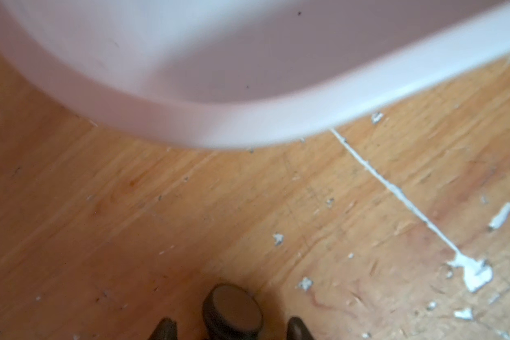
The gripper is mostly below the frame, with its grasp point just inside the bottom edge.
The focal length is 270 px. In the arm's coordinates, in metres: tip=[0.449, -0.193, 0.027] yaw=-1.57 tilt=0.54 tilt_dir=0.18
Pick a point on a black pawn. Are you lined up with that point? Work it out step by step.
Black pawn: pixel (227, 334)
Where the gripper would land: (229, 331)
Gap right in the image: about 0.001 m
Gap up in the image: about 0.004 m
Image right, in the arm's axes = (cos(yaw), sin(yaw)) = (cos(-1.57), sin(-1.57)) = (0.001, -1.000)
Image up, in the arm's axes = (-sin(yaw), cos(yaw)) = (1.000, 0.001)
Move = gap right * image right + gap up * image up = 0.001 * (0.001, -1.000) + 0.004 * (1.000, 0.001) = (0.004, -0.001) m
Goal = tip + move = (0.449, -0.193) + (0.004, -0.001) = (0.453, -0.194) m
Length of the move = sqrt(0.004^2 + (-0.001)^2) = 0.004 m
Lined up (within 0.02 m)? 0.004 < 0.02, so yes
